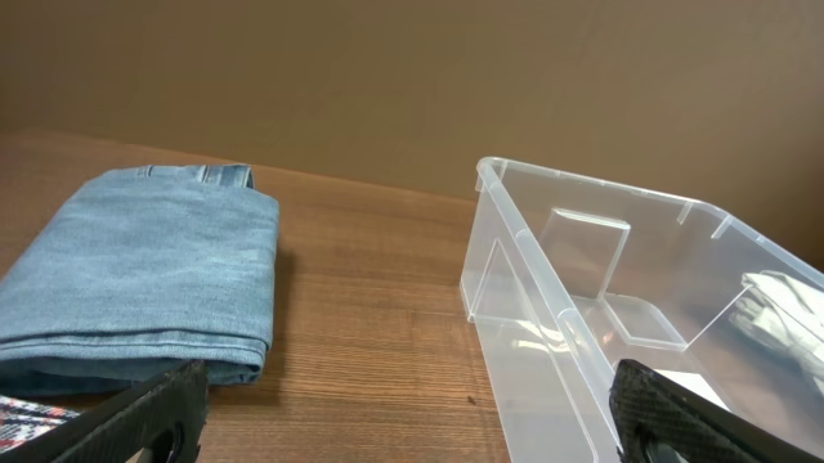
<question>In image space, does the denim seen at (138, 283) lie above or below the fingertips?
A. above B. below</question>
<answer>A. above</answer>
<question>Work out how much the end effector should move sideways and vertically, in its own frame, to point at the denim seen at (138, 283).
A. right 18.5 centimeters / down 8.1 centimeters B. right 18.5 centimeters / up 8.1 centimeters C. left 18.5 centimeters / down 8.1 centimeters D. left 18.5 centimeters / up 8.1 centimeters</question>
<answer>C. left 18.5 centimeters / down 8.1 centimeters</answer>
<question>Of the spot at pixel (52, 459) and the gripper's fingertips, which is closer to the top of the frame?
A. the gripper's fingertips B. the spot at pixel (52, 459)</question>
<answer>A. the gripper's fingertips</answer>
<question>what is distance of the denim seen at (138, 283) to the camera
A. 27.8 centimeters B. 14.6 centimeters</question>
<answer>A. 27.8 centimeters</answer>
